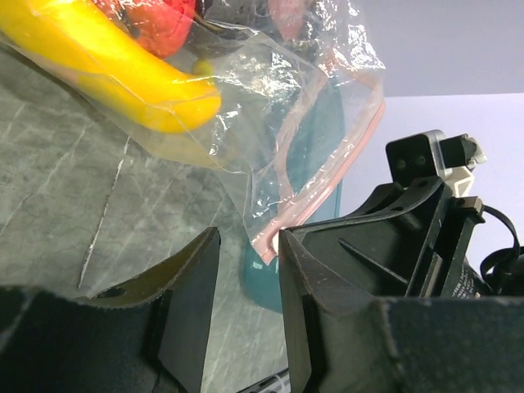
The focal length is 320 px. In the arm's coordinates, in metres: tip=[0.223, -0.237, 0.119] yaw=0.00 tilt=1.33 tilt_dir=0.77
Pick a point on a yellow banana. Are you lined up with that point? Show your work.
Yellow banana: pixel (66, 36)
Going straight down, the gripper lands at: (79, 219)
Gap right in the image ~ -0.027 m
Gap up in the image ~ 0.088 m
Image right, in the arm's axes = (cos(yaw), sin(yaw)) = (cos(0.00), sin(0.00)) = (1.000, 0.000)
Image up, in the arm's axes = (-sin(yaw), cos(yaw)) = (0.000, 1.000)
Move = gap right * image right + gap up * image up = -0.027 * (1.000, 0.000) + 0.088 * (0.000, 1.000) = (-0.027, 0.088) m
Goal = tip + move = (0.223, -0.237) + (-0.027, 0.088) = (0.196, -0.149) m
Length of the move = sqrt((-0.027)**2 + 0.088**2) = 0.092 m
Lined up (within 0.02 m)? 0.092 >= 0.02, so no
